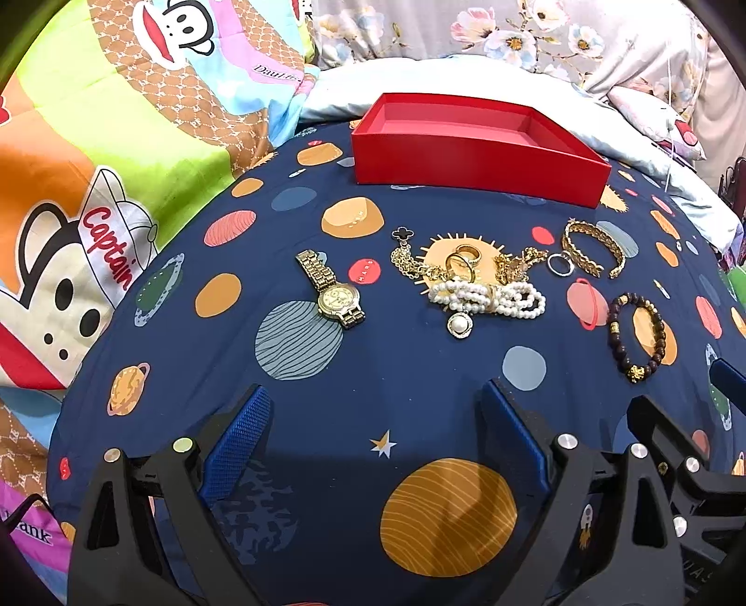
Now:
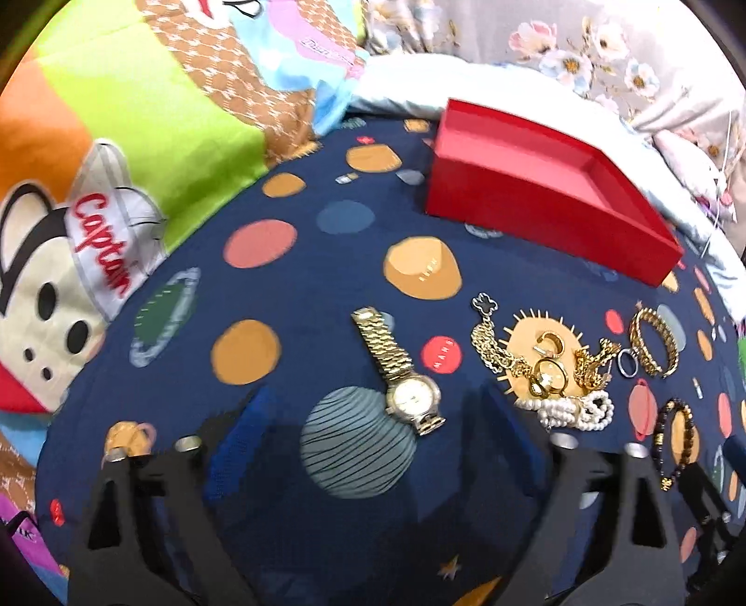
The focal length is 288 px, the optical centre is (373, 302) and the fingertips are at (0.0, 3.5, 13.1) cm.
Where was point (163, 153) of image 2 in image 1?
[149, 173]
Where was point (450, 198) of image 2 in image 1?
[372, 166]
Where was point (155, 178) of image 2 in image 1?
[145, 191]
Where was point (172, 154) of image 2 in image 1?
[156, 172]
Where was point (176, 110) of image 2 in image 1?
[154, 139]
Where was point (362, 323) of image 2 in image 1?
[302, 259]
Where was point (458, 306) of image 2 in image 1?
[380, 238]
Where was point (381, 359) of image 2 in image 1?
[314, 278]
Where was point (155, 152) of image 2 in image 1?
[143, 173]
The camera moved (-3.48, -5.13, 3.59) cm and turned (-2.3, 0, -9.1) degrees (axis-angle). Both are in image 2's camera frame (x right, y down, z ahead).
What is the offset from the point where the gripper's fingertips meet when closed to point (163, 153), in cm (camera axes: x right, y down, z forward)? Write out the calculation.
In image 1: (149, 173)
Lens distortion: too large to triangulate
Depth by eye ≈ 14.5 cm
Right of the camera ≈ -15.2 cm
Down from the camera ≈ -10.9 cm
Offset = (right, down, depth) - fingertips = (-15.2, -10.9, 14.5) - (0.0, 3.5, 13.1) = (-15.2, -14.4, 1.4) cm
Is that point where the fingertips would close? no
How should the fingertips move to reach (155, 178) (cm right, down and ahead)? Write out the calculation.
In image 1: (145, 191)
Lens distortion: too large to triangulate
Depth by eye ≈ 14.5 cm
Right of the camera ≈ -15.4 cm
Down from the camera ≈ -8.8 cm
Offset = (right, down, depth) - fingertips = (-15.4, -8.8, 14.5) - (0.0, 3.5, 13.1) = (-15.4, -12.3, 1.4) cm
Is that point where the fingertips would close? no
